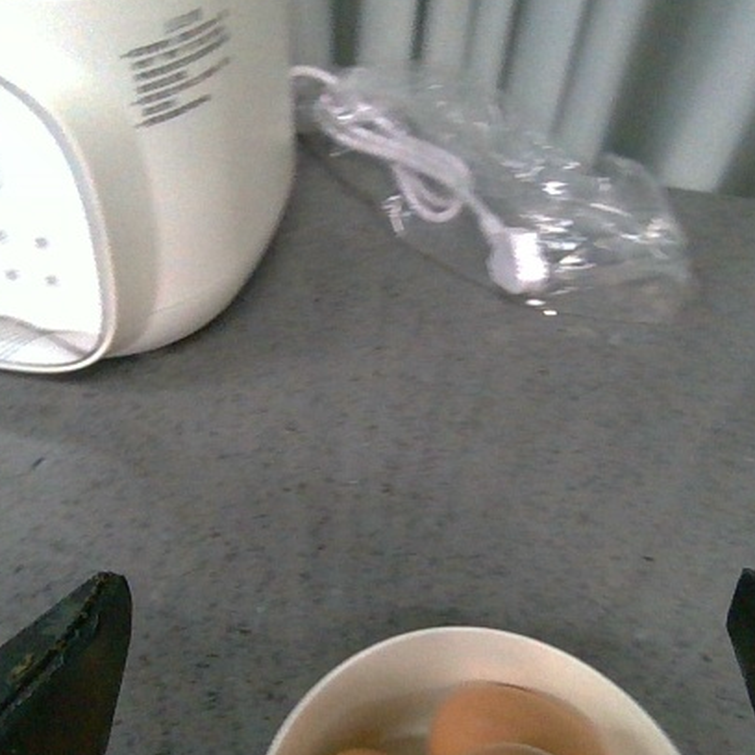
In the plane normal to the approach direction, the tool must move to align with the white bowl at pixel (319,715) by 0.02 m left and 0.10 m down.
